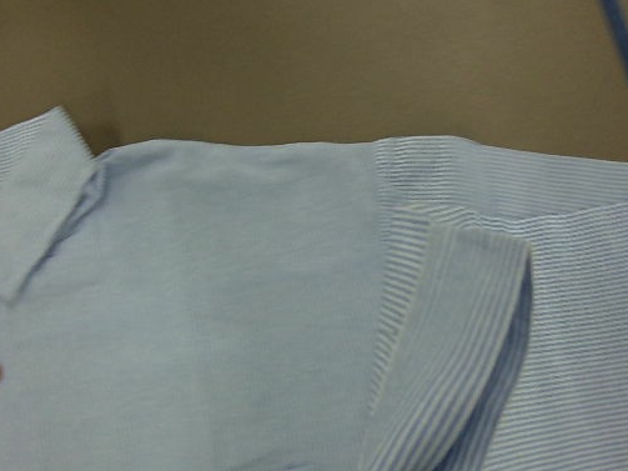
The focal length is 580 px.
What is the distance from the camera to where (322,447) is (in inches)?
12.14

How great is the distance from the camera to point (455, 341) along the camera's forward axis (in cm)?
18.2

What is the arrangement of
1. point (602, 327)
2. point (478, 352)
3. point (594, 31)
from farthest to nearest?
point (594, 31) → point (602, 327) → point (478, 352)

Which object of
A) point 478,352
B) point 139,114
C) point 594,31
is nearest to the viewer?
point 478,352

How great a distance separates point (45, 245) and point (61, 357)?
0.069 metres

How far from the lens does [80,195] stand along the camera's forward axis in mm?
355

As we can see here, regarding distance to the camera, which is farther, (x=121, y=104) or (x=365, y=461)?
(x=121, y=104)

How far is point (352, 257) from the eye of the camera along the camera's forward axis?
1.050 ft

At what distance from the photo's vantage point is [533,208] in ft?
1.020

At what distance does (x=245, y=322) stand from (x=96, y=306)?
9.4 centimetres

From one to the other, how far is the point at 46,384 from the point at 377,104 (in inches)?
10.12

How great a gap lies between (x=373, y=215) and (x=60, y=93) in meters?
0.225

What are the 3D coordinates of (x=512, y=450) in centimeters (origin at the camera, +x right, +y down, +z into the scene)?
(9.8, 10.6, 28.6)

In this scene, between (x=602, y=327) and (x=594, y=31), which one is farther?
(x=594, y=31)

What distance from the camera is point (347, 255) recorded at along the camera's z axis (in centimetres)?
32.1

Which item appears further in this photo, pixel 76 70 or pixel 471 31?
pixel 76 70

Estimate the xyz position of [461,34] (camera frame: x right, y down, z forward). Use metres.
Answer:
(0.085, -0.117, 0.334)

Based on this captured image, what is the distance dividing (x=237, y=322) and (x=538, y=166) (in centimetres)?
18.8

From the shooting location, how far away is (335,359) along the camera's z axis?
0.314 meters

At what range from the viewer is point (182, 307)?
0.338m

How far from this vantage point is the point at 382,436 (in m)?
0.178

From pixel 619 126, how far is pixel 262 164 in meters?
0.198

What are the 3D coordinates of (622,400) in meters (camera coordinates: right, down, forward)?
(0.153, 0.082, 0.287)
